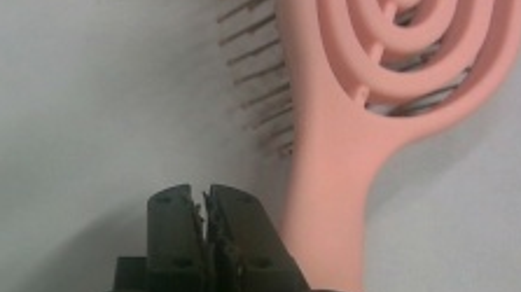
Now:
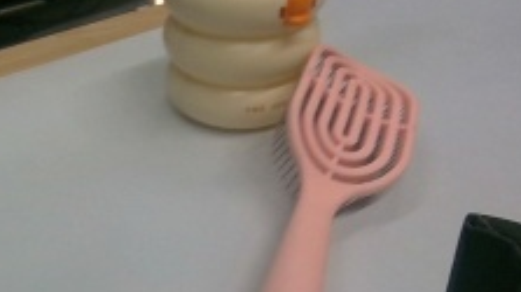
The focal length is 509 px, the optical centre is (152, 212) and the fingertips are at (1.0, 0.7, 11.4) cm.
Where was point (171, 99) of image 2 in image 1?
out of view
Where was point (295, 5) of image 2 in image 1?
out of view
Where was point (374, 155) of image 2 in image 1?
[454, 31]
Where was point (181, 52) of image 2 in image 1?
out of view
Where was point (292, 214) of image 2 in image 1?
[289, 212]
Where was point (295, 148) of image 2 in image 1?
[298, 25]
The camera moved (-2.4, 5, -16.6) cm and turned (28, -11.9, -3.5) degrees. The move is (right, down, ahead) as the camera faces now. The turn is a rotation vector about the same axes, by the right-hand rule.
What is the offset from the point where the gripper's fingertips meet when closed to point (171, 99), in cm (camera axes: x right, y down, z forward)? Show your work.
Match in image 1: out of view, so can't triangulate
Depth by eye ≈ 35.0 cm
Right of the camera = (x - centre x) * depth / focal length = (171 - 152) * 35.0 / 509 = 1.3 cm
Down from the camera = (y - centre y) * depth / focal length = (99 - 212) * 35.0 / 509 = -7.8 cm
Offset = (right, down, depth) - fingertips = (1.3, -7.8, 35.0) - (1.0, 0.7, 11.4) = (0.3, -8.5, 23.6) cm
Between the fingers? no
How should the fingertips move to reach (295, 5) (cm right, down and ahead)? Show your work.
Match in image 1: out of view, so can't triangulate
Depth by eye ≈ 28.1 cm
Right of the camera = (x - centre x) * depth / focal length = (295 - 152) * 28.1 / 509 = 7.9 cm
Down from the camera = (y - centre y) * depth / focal length = (5 - 212) * 28.1 / 509 = -11.4 cm
Offset = (right, down, depth) - fingertips = (7.9, -11.4, 28.1) - (1.0, 0.7, 11.4) = (6.9, -12.1, 16.7) cm
Between the fingers? no
